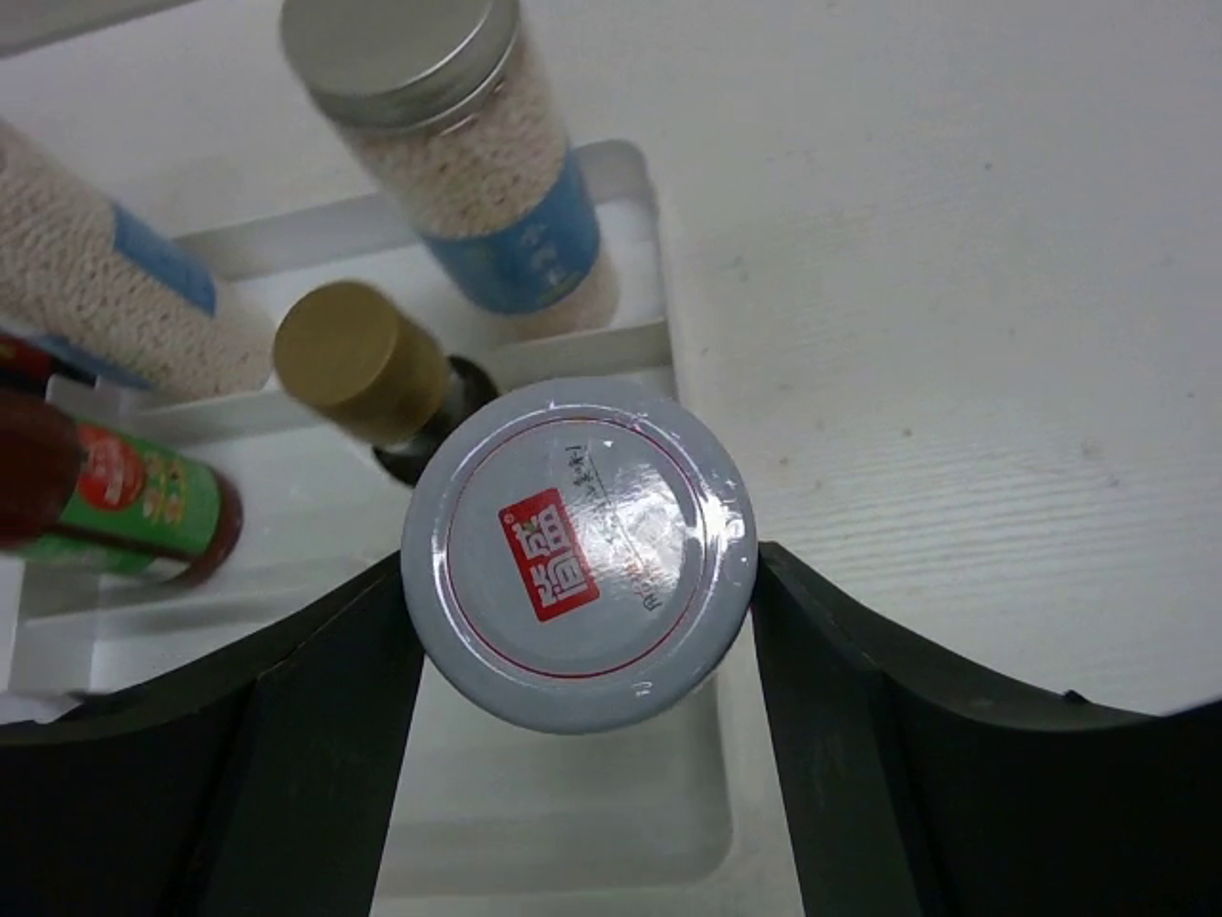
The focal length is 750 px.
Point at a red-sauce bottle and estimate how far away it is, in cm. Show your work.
Location: (107, 501)
Opposite edges: (103, 570), (124, 436)
Apparent span = sqrt((124 - 103)^2 + (570 - 436)^2) = 136 px
Physical span: about 4.8 cm
Distance from the camera = focal length * physical span / apparent span = 750 * 4.8 / 136 = 26.5 cm
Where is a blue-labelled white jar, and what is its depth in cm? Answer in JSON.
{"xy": [434, 90], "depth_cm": 17.3}
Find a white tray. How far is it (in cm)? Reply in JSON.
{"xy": [503, 810], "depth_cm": 26.3}
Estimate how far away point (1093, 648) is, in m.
0.243
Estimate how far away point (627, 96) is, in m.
0.343
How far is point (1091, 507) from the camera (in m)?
0.254
